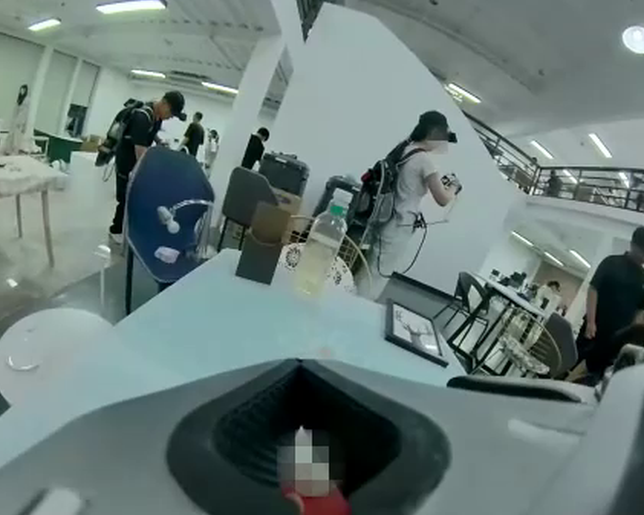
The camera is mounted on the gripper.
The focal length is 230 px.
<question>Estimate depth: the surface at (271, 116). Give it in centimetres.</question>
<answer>424.3 cm.</answer>
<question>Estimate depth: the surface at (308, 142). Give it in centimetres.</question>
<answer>279.3 cm.</answer>
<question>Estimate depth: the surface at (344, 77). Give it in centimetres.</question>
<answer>255.4 cm.</answer>
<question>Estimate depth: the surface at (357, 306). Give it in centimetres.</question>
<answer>55.9 cm.</answer>
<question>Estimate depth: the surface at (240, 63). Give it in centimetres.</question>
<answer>296.0 cm.</answer>
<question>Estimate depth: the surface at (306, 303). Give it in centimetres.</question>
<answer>48.2 cm.</answer>
